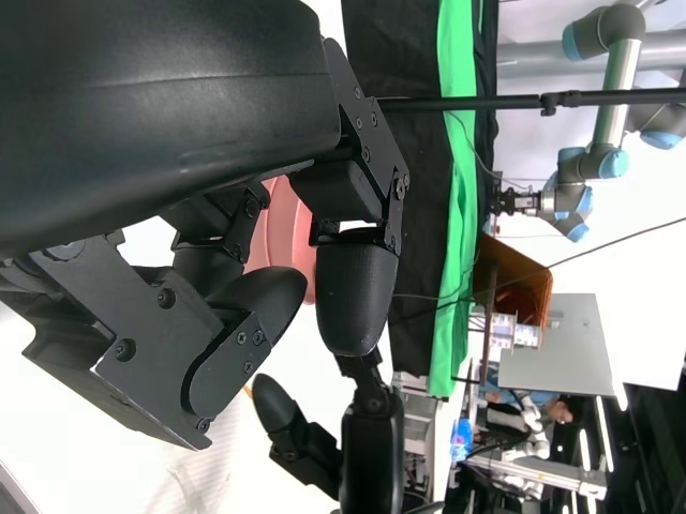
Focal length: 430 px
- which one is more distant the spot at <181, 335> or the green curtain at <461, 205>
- The green curtain at <461, 205> is further.
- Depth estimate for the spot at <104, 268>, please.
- 74 mm or so.
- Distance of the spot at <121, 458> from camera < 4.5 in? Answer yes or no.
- No.
